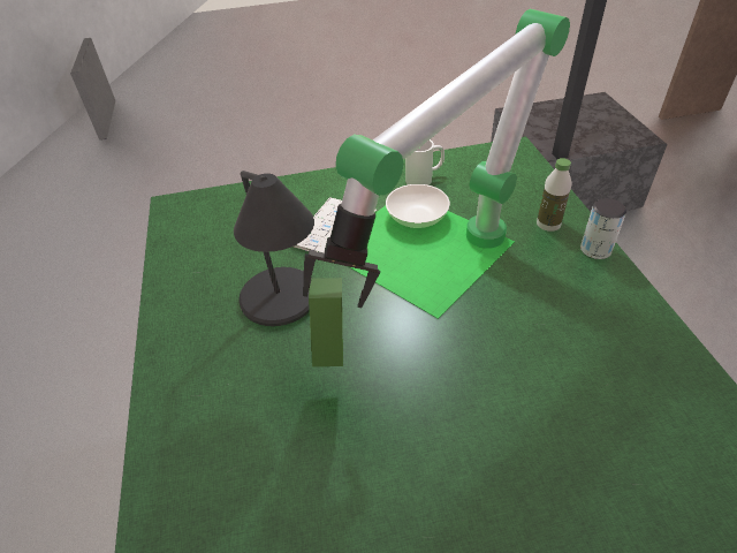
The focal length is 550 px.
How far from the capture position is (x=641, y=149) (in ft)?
7.911

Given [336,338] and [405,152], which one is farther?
[336,338]

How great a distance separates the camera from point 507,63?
0.929 metres

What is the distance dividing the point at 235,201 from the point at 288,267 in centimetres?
32.4

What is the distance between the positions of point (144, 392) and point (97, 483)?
3.349 feet

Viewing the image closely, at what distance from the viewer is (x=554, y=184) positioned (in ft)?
3.917

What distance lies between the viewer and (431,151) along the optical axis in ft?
4.453

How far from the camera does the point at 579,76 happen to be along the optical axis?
2.114 m

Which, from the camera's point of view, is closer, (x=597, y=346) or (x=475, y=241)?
(x=597, y=346)

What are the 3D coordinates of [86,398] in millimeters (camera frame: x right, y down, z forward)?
(-1039, 448, 2018)

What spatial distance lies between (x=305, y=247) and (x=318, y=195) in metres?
0.216

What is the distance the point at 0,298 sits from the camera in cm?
240.7

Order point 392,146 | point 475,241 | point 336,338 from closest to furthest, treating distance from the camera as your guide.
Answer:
point 392,146 → point 336,338 → point 475,241

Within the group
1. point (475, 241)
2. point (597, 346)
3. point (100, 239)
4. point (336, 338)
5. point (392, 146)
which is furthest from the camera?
point (100, 239)

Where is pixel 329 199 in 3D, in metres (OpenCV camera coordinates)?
(-0.097, -0.193, 1.377)

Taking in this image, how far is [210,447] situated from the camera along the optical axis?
3.008 feet

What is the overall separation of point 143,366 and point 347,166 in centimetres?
57.7

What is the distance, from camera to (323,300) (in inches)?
33.87

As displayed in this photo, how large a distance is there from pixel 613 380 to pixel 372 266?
0.487 m

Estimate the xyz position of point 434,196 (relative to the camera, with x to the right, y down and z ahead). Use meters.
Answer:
(0.162, -0.196, 1.341)

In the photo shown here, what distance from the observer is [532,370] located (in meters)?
1.000

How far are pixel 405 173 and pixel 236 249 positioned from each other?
0.476 m

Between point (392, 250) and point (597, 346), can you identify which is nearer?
point (597, 346)
